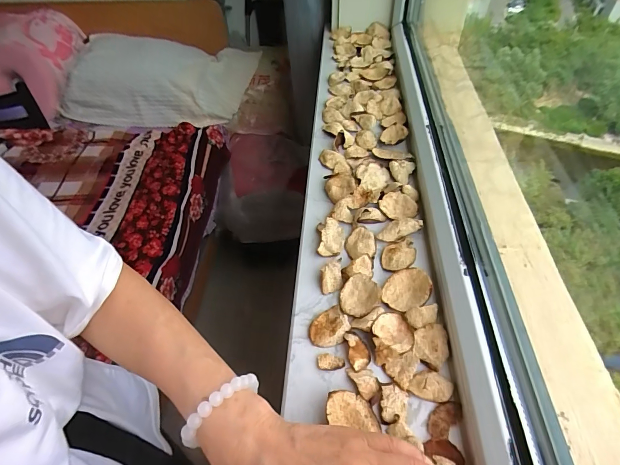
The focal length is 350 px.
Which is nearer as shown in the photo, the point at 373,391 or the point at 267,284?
the point at 373,391

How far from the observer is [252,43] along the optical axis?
143.5 centimetres

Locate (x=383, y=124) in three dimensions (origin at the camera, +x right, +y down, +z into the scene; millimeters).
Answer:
(123, -180, 590)

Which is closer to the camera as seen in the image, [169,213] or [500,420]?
[500,420]

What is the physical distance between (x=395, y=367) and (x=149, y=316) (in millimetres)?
225

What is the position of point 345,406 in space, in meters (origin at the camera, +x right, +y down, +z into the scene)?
(0.031, 0.150, 0.306)

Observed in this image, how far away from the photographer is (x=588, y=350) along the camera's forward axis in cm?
37.6

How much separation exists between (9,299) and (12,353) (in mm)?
47

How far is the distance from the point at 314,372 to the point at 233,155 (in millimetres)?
1018

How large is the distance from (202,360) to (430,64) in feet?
2.339

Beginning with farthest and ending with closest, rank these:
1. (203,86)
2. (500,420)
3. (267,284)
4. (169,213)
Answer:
(267,284) → (203,86) → (169,213) → (500,420)

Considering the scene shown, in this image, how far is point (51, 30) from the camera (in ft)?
4.255

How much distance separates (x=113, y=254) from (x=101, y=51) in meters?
1.307

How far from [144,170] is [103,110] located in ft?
1.255

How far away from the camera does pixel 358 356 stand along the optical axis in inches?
13.34

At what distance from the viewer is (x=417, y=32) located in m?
0.835

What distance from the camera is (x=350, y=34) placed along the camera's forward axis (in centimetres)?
83.0

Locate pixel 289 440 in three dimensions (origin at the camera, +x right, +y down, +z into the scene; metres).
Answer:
(-0.014, 0.144, 0.245)

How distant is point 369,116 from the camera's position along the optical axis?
1.980 feet

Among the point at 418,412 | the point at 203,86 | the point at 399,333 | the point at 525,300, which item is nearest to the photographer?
the point at 418,412

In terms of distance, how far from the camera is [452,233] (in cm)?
39.4

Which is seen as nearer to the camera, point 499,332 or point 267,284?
point 499,332

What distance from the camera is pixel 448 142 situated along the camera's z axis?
19.69 inches
